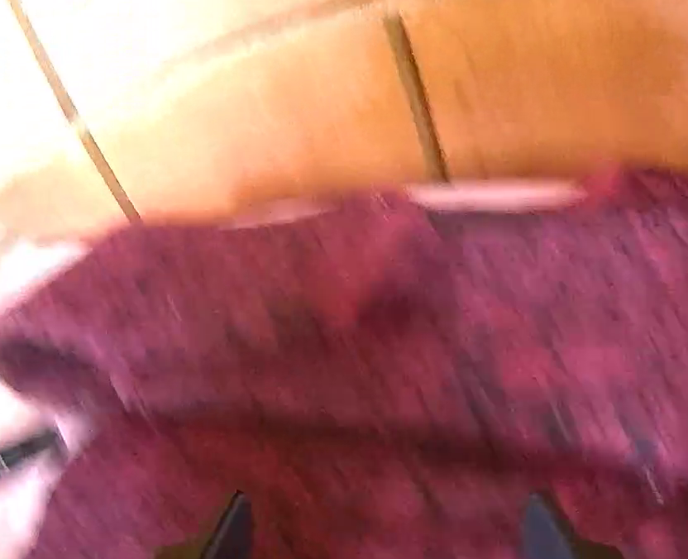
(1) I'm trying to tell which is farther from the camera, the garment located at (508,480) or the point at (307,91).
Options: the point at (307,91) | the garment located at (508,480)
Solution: the point at (307,91)
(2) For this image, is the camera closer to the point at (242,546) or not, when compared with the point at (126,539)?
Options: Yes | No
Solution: Yes
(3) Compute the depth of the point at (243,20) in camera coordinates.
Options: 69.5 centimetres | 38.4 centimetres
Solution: 38.4 centimetres
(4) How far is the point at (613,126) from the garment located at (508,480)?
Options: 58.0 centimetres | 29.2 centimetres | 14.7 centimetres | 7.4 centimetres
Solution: 29.2 centimetres
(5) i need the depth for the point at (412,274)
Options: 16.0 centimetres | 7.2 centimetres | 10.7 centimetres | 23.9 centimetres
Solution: 23.9 centimetres
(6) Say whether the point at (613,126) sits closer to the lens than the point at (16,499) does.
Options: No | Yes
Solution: No
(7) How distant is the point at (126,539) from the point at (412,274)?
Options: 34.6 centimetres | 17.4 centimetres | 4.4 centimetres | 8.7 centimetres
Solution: 17.4 centimetres
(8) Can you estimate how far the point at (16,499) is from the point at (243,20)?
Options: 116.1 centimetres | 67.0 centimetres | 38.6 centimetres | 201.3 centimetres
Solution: 38.6 centimetres
